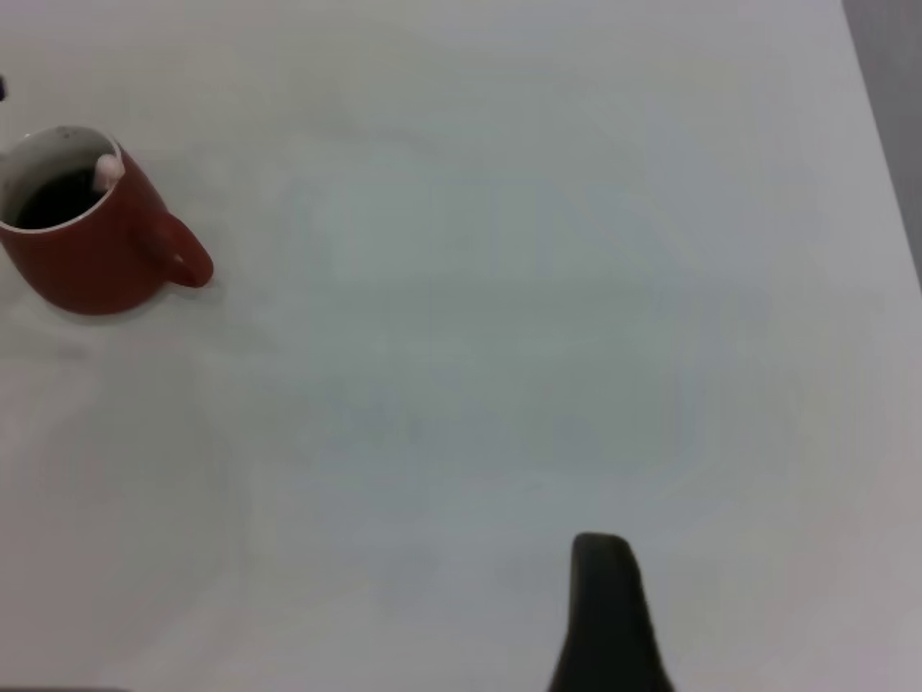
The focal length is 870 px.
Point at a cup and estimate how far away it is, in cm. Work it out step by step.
Position in the image: (87, 267)
Endpoints: (26, 281), (149, 182)
Span in pixels = √((149 - 26)² + (281 - 182)²) = 158 px
Physical span ≈ 9.8 cm
Distance = focal length × physical span / span in pixels = 870 × 9.8 / 158 = 54.0 cm
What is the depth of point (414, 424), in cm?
52.5
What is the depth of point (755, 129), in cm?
63.3
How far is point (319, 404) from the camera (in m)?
0.534
